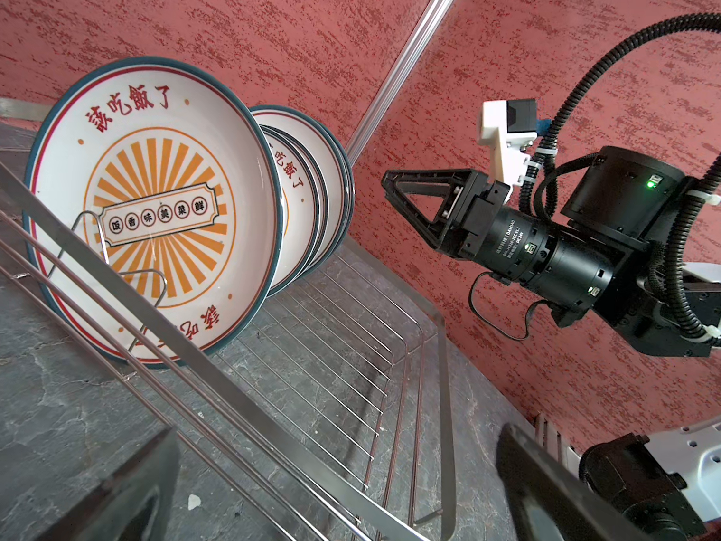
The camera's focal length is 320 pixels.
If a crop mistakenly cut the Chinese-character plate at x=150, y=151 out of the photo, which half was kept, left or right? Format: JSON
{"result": "right"}
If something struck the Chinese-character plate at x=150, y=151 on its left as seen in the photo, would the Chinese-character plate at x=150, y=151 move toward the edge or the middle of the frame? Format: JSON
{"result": "the middle"}
